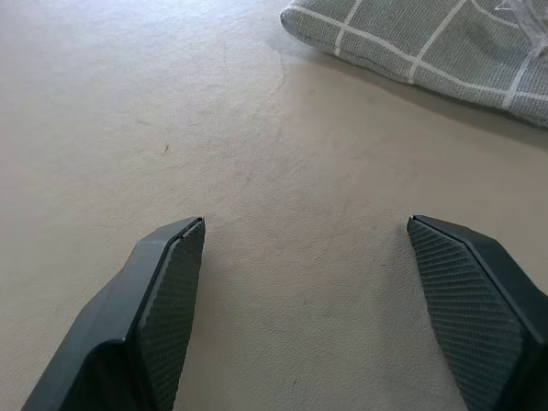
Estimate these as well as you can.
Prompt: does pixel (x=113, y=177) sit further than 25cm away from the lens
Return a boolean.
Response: False

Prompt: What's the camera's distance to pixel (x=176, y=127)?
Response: 13.4cm.

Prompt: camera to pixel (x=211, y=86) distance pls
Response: 14.6cm.

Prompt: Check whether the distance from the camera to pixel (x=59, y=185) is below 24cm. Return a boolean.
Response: True

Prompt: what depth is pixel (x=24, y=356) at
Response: 8.9cm.

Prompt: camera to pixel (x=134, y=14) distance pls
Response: 18.0cm.

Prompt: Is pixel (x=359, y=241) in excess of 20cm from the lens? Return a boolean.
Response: False

